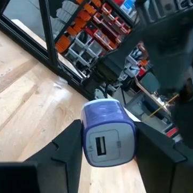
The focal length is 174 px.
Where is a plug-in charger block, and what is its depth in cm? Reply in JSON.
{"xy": [106, 134], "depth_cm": 8.7}
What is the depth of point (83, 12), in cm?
225.4
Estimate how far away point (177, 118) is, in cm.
18.3
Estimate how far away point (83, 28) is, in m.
2.203
